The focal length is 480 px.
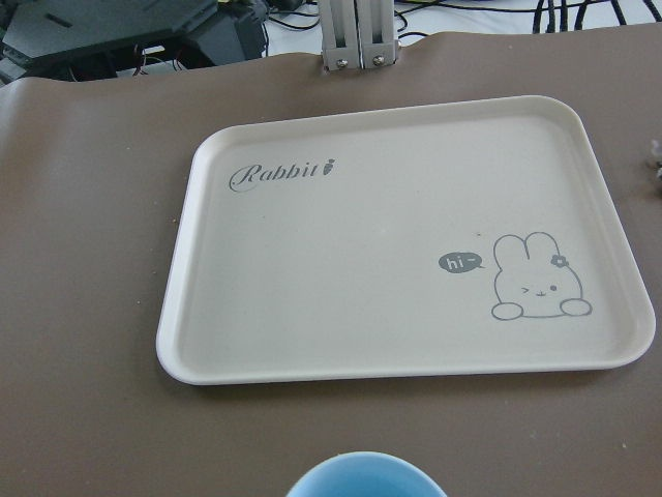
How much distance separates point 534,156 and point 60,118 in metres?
0.44

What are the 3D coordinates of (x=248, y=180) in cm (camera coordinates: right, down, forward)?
(-6.8, -5.4, 39.2)

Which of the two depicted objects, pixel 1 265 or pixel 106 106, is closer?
pixel 1 265

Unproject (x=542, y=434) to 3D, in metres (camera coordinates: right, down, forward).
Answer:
(0.116, 0.104, 0.265)

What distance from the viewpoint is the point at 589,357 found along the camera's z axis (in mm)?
281

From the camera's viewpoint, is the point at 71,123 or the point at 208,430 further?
the point at 71,123

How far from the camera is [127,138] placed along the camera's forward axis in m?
0.44

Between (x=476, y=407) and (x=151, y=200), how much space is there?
294 mm

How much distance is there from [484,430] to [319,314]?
0.12 meters

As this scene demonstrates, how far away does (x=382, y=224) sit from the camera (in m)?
0.35

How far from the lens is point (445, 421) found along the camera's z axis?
275mm

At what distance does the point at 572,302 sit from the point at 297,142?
24.4 centimetres

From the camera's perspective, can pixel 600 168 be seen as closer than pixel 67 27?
Yes

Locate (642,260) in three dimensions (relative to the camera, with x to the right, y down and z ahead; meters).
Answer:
(0.202, 0.009, 0.310)

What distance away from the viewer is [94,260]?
37.2 cm

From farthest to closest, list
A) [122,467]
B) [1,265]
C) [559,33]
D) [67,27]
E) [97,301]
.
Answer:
[67,27] → [559,33] → [1,265] → [97,301] → [122,467]

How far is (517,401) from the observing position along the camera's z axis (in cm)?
27.5

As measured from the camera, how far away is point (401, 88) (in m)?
0.42

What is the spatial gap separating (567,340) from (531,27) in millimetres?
464

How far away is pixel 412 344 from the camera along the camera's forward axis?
301 mm

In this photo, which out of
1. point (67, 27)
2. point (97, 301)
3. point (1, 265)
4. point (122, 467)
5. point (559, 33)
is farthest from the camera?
point (67, 27)

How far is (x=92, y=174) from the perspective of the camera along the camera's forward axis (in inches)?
16.65

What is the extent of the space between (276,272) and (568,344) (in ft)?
0.64
